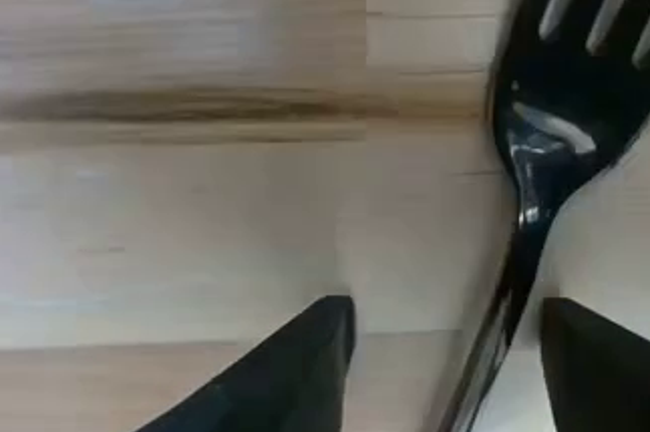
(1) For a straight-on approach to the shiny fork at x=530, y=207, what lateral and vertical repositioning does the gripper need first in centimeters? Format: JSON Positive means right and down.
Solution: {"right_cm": 1.0, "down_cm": -2.3}
